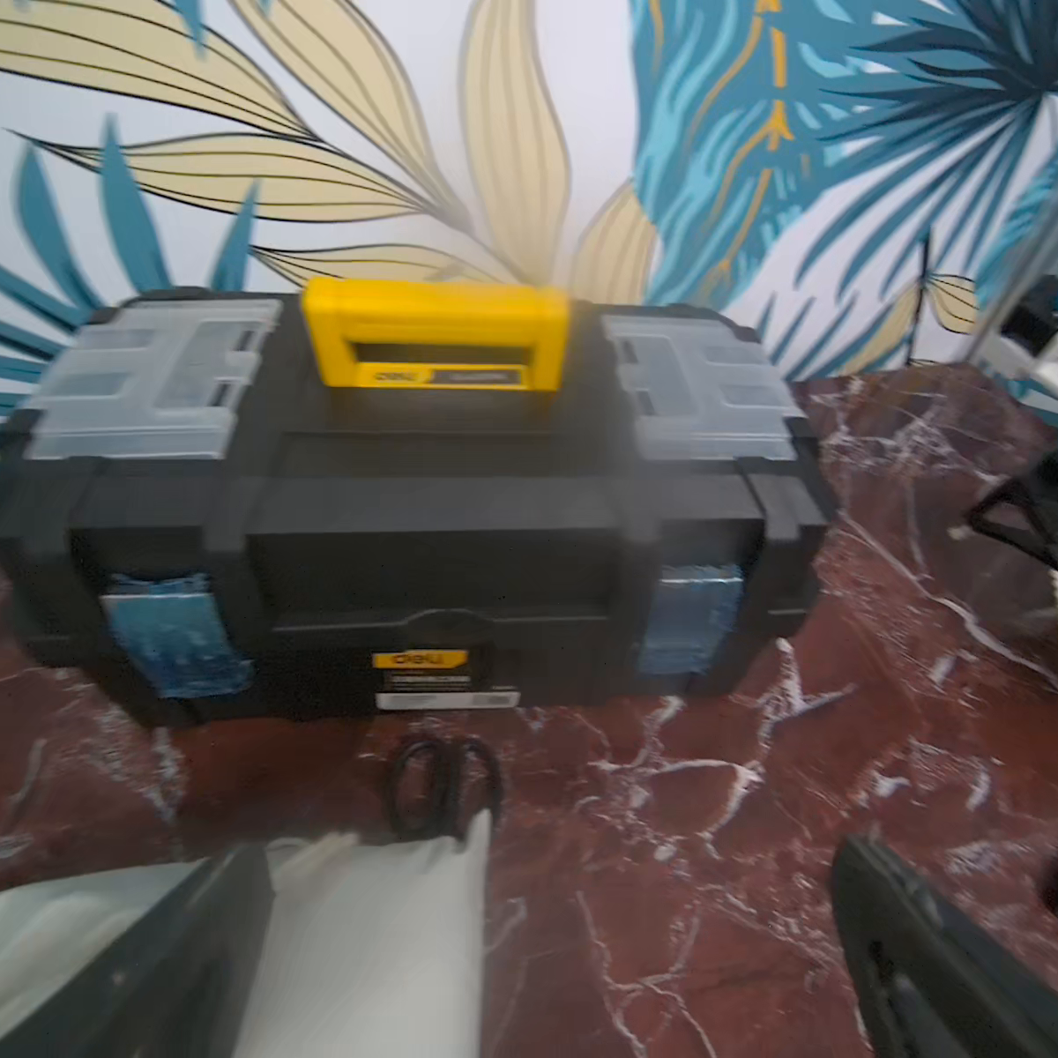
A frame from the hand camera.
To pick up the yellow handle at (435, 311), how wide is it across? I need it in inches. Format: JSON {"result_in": 2.0}
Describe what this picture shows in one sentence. A black toolbox with a yellow handle sits on a reddish-brown marbled surface in front of a wall with a leaf pattern, with a white item and black loops in front of it.
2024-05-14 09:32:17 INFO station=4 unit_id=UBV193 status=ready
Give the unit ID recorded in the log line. UBV193
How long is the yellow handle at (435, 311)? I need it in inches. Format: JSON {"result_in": 4.8}
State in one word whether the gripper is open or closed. Open
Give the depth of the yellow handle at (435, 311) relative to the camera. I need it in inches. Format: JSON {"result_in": 10.8}
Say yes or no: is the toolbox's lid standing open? No, it's shut.
